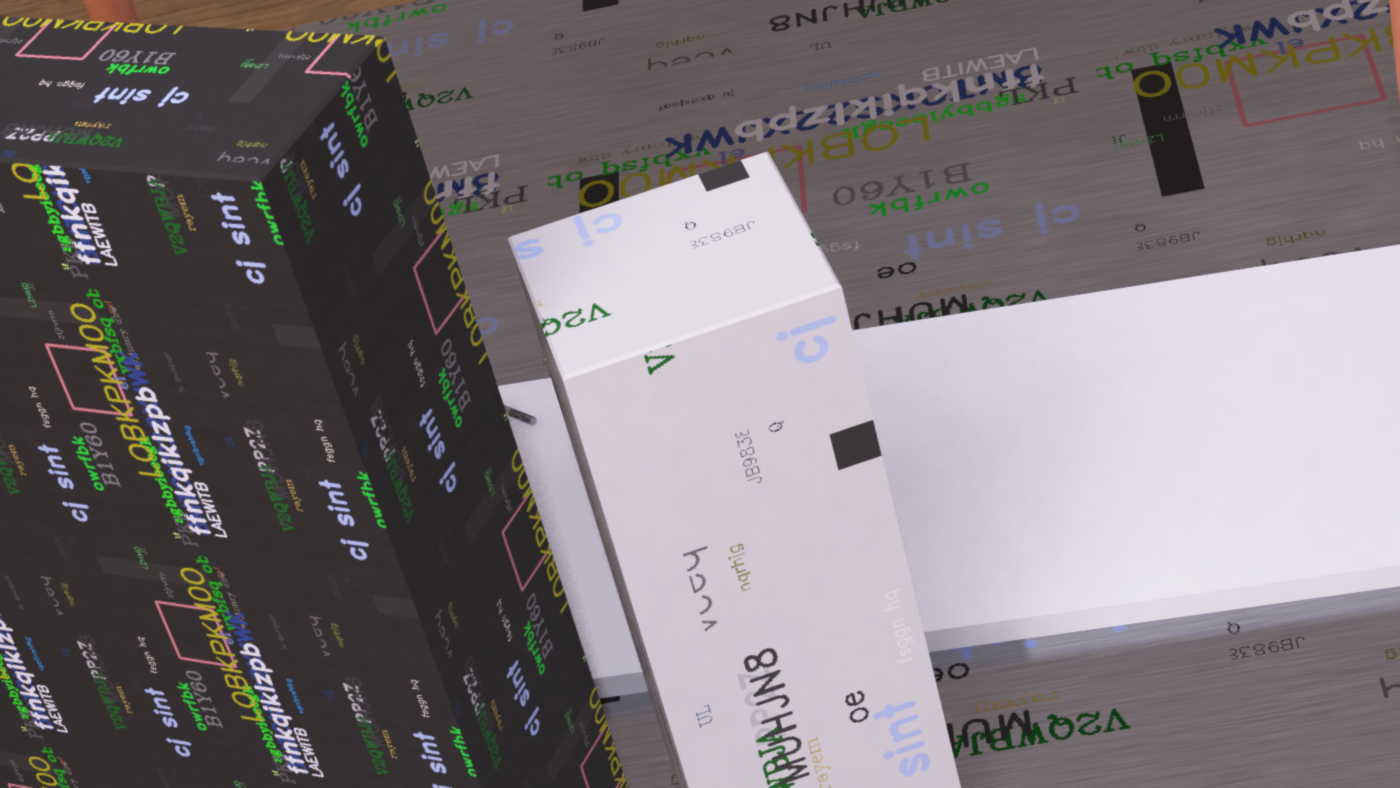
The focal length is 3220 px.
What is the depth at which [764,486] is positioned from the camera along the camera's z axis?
31.63 inches

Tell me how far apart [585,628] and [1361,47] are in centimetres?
37.6

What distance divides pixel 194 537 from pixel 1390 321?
0.423m

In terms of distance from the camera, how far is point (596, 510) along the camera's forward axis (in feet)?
2.770

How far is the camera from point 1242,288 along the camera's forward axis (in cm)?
104.1

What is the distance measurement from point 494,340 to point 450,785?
361mm

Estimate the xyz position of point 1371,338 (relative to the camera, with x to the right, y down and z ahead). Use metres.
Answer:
(0.210, -0.017, 1.006)

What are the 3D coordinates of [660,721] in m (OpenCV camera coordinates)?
(-0.011, 0.092, 0.903)

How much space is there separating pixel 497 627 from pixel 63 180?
158mm

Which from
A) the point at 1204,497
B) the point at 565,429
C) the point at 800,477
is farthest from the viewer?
the point at 565,429

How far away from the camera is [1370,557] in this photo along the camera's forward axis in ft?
3.043

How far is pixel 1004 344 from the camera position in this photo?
104.5cm

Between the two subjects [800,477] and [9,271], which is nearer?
[9,271]

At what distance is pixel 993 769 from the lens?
0.905 meters

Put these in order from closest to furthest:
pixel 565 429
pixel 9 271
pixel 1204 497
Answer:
pixel 9 271 → pixel 1204 497 → pixel 565 429

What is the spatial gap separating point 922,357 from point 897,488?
0.216ft

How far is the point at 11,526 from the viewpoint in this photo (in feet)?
2.588

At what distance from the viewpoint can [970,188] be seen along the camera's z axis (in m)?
1.135

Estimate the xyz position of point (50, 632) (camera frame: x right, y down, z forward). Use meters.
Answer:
(-0.164, 0.060, 0.812)

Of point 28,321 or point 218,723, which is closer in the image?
point 28,321

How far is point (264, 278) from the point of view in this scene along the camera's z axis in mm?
691

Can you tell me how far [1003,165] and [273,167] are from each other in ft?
1.665

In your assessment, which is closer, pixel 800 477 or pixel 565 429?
pixel 800 477
